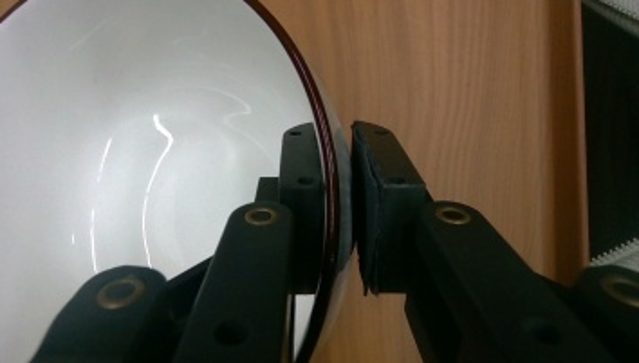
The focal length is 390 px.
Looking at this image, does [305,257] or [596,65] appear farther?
[596,65]

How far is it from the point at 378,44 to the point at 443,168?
2.19 inches

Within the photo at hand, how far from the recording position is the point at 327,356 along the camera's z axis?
0.491ft

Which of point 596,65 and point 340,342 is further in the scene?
point 596,65

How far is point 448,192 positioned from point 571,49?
0.232ft

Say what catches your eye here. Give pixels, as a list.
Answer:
- white bowl (105, 183)

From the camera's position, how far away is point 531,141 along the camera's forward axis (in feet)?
0.51

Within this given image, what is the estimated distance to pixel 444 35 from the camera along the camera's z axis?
15.7cm

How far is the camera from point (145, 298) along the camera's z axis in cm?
5.7

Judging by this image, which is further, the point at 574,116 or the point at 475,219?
the point at 574,116

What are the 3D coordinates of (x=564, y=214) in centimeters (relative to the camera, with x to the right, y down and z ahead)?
(9.3, 1.2, 15.1)

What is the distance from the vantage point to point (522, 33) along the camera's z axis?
0.516 feet

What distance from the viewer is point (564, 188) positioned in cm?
15.1

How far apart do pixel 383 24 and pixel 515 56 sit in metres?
0.05

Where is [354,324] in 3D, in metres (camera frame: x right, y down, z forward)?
(0.013, 0.054, 0.151)

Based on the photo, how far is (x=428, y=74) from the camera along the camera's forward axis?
0.16m

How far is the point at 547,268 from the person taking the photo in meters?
0.15

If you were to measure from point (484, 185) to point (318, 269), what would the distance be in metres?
0.10
